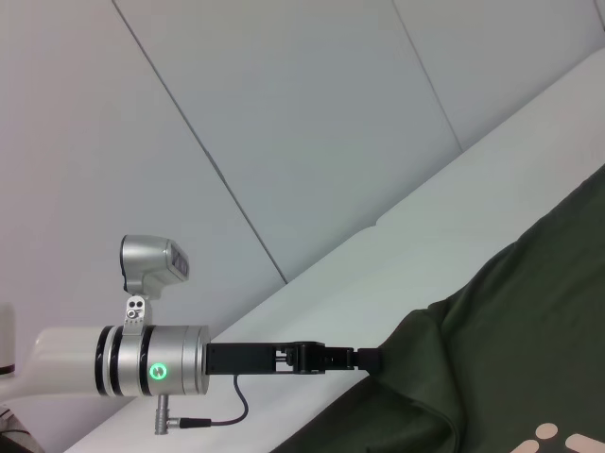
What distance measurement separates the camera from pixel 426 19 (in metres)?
0.934

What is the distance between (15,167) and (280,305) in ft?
1.243

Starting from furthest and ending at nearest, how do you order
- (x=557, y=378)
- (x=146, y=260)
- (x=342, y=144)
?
(x=342, y=144) > (x=146, y=260) > (x=557, y=378)

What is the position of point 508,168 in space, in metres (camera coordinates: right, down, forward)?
(0.278, -0.085, 0.801)

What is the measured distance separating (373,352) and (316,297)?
0.262m

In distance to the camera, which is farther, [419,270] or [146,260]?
[419,270]

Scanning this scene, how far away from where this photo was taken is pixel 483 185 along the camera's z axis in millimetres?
791

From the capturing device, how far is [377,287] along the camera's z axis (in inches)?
26.91

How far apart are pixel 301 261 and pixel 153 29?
15.32 inches

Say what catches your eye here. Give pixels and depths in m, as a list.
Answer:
- pale wall (285, 113): 0.850 m

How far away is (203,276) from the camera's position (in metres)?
0.822

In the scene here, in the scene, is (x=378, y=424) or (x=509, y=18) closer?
(x=378, y=424)

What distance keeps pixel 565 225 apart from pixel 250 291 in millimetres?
454

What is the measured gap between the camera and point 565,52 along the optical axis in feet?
3.475

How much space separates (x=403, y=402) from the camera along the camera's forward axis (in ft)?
1.488

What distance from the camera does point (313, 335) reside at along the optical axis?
66.1 cm

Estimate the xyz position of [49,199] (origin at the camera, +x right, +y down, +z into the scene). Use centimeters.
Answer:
(-32.5, -3.7, 72.8)

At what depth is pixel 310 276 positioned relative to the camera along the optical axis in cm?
83.9
